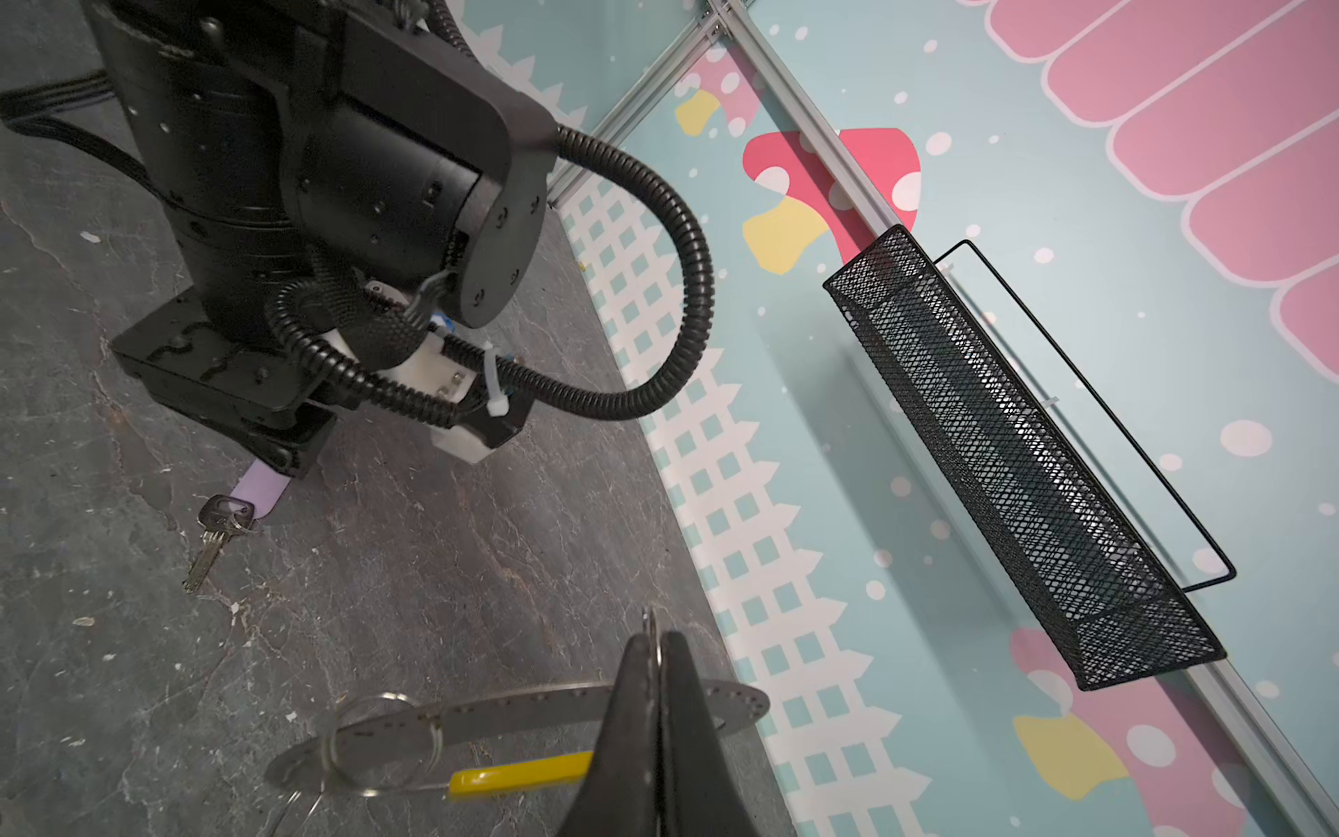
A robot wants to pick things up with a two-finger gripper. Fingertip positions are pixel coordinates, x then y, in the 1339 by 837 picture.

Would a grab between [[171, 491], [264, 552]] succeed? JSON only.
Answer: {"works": true}

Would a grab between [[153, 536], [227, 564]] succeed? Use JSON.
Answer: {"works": false, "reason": "slips"}

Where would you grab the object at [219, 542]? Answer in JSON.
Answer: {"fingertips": [[178, 501], [262, 542]]}

